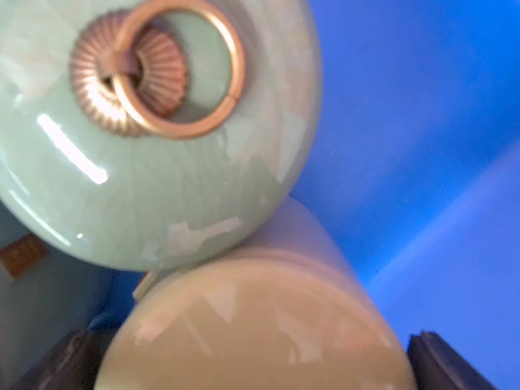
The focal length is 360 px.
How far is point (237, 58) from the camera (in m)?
0.068
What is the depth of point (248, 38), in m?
0.072
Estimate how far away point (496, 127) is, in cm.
16.6
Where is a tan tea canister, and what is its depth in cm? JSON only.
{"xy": [250, 383], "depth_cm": 6.8}
